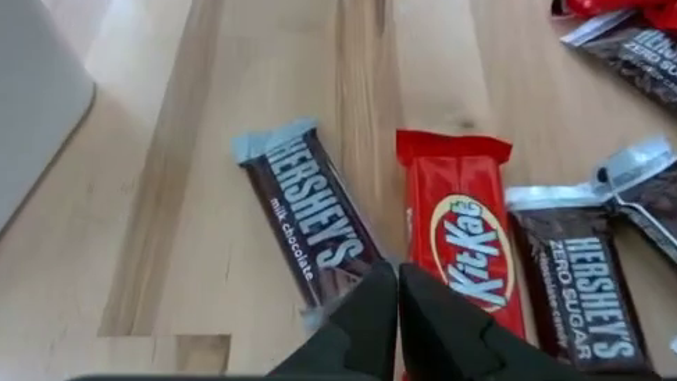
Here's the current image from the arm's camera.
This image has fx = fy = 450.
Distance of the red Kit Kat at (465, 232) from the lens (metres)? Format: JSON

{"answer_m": 0.135}

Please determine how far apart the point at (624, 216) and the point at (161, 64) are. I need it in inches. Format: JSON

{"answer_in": 7.5}

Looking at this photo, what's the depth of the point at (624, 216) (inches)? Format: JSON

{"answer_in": 5.3}

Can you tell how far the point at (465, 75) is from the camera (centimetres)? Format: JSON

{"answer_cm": 17.8}

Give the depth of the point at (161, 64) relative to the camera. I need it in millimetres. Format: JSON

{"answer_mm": 203}

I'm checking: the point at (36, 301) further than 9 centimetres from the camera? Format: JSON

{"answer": true}

